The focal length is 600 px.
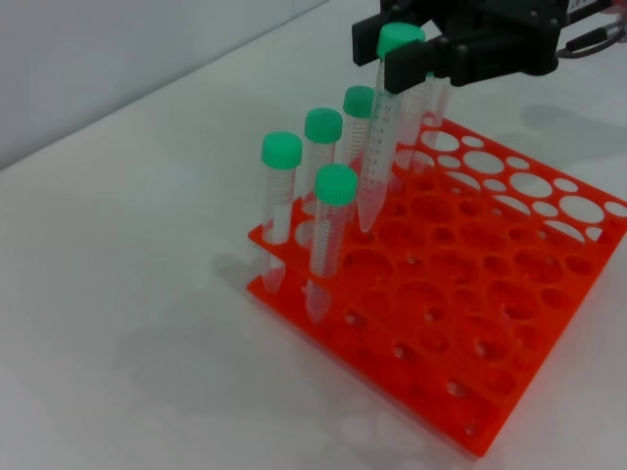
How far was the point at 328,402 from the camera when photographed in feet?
1.07

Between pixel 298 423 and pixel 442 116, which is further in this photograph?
pixel 442 116

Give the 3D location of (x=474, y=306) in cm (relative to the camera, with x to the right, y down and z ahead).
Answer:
(9.5, 3.9, 34.0)

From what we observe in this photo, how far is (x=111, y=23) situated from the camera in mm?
474

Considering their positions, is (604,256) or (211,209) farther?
(211,209)

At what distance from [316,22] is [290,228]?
416 millimetres

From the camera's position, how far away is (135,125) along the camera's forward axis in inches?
19.56

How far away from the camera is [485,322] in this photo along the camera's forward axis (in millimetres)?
330

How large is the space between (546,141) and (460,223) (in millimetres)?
208

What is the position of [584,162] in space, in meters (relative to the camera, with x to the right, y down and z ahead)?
(0.240, -0.066, 0.521)

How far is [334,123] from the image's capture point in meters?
0.32

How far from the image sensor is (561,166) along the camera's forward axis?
1.676ft

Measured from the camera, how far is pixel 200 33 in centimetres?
56.4

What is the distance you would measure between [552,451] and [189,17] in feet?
1.48

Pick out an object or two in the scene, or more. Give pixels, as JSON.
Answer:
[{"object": "test tube", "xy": [380, 127]}]

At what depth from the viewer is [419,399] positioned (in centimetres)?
32.3

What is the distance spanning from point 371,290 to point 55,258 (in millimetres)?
204

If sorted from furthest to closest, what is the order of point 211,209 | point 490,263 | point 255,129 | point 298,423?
point 255,129 > point 211,209 > point 490,263 > point 298,423
